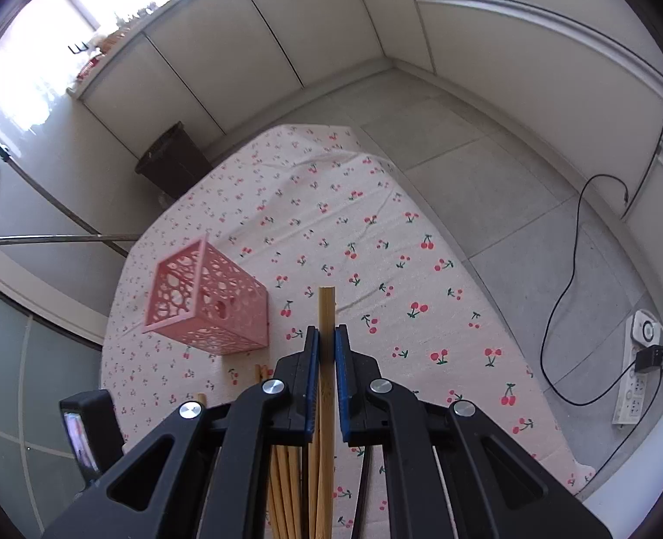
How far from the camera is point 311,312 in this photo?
0.251 meters

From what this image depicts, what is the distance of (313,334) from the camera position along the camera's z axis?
115 mm

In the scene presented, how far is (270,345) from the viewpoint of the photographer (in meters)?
0.252

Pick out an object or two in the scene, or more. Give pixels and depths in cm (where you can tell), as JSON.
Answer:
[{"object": "bamboo chopstick", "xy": [326, 312], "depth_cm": 12.1}, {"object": "dark bin", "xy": [171, 160], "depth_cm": 77.0}, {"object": "black cable", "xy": [572, 278]}, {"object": "power strip", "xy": [634, 378]}]

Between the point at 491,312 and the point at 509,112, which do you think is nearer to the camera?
the point at 491,312

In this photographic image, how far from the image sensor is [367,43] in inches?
33.23

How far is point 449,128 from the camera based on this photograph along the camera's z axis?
66.3 cm

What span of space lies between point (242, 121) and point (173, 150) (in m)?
0.376

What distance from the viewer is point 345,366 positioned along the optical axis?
0.284 ft

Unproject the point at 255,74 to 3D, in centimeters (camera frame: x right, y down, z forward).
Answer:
(-30.7, -79.6, 84.4)

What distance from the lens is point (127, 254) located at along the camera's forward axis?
644 mm

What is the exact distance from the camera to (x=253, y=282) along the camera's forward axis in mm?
264

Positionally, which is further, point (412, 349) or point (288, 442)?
point (412, 349)

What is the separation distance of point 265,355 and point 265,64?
3.598ft

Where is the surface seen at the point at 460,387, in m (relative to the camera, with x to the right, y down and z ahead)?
(0.098, 0.089, 0.172)

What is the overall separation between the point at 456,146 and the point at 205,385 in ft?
2.511

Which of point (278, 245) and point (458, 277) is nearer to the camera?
point (458, 277)

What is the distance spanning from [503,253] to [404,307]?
0.369m
